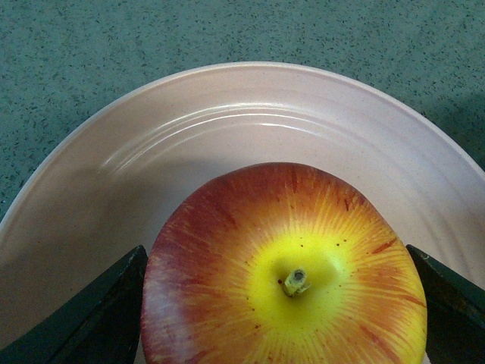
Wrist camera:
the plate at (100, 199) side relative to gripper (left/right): left
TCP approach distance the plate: 3.0 cm
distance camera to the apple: 6.8 cm
